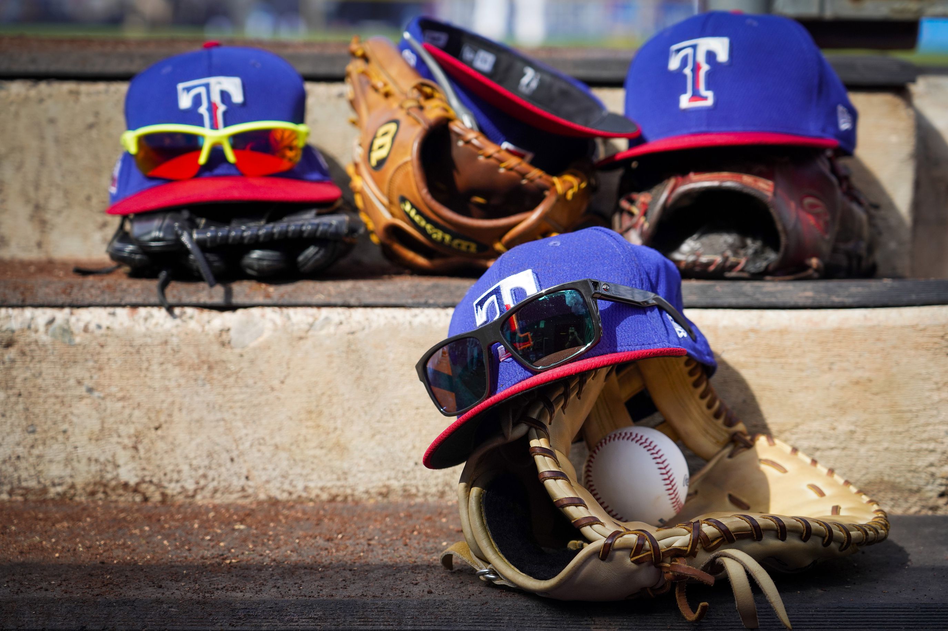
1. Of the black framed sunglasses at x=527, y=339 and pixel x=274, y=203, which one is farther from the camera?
Pixel x=274, y=203 is the farther one.
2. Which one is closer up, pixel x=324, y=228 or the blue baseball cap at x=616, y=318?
The blue baseball cap at x=616, y=318, by the look of it.
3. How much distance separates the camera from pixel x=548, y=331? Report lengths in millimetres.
Approximately 538 mm.
